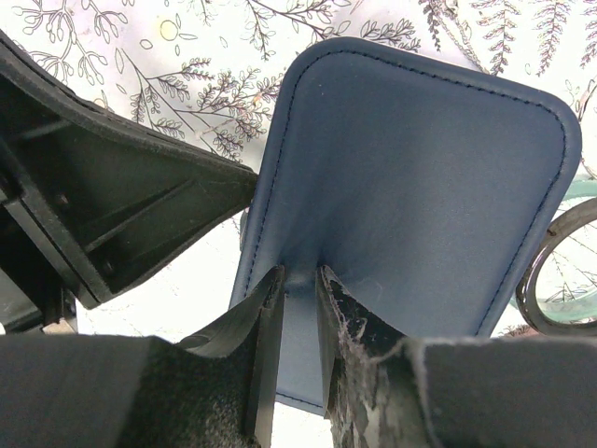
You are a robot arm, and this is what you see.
How far into the scene is the point at (228, 231), counting from the camera?
[A] 24 millimeters
[B] 204 millimeters
[C] 100 millimeters
[D] 49 millimeters
B
Give me the depth of the point at (479, 286).
[A] 139 millimeters
[B] 74 millimeters
A
Determine whether the point at (234, 19) is located at a distance greater than 300 millimeters from the camera.
[A] Yes
[B] No
B
Which is further off, the point at (364, 388) or the point at (154, 105)?
[A] the point at (154, 105)
[B] the point at (364, 388)
A
How far is the point at (414, 194) from me, looking through this camera?
[A] 132 millimeters
[B] 581 millimeters
[C] 1216 millimeters
[D] 277 millimeters
A
The point at (486, 159) is how far from the camera?
[A] 125 millimeters
[B] 179 millimeters
[C] 87 millimeters
[D] 60 millimeters
A
